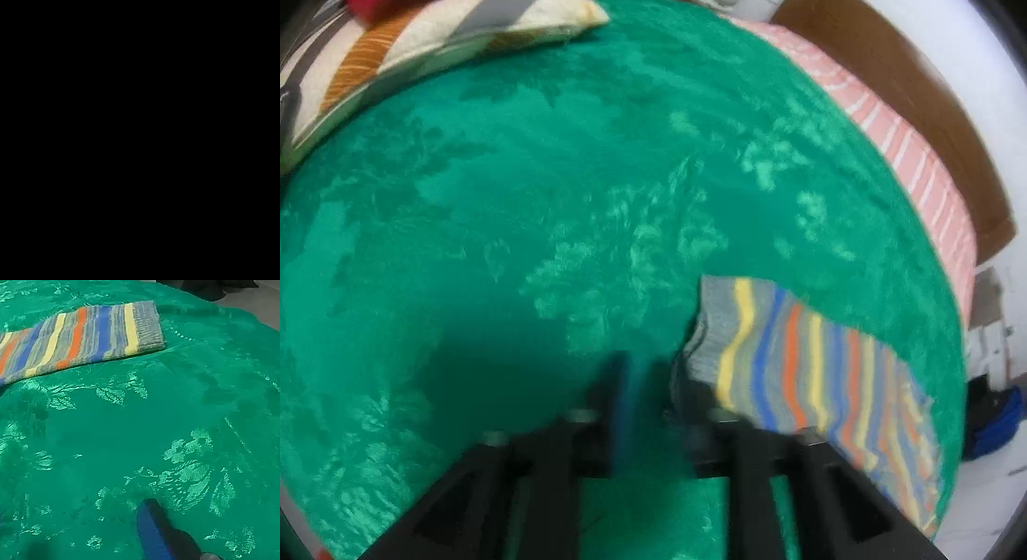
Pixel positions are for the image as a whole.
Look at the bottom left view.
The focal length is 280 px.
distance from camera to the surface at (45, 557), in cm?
11.4 cm from the camera.
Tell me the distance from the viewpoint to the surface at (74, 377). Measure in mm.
Estimated at 213 mm.
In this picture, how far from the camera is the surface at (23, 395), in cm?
Around 21.2 cm.
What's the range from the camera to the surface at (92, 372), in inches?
Around 8.4 in.
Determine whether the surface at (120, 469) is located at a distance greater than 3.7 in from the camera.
yep
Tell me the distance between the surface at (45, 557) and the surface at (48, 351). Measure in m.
That's roughly 0.197 m.
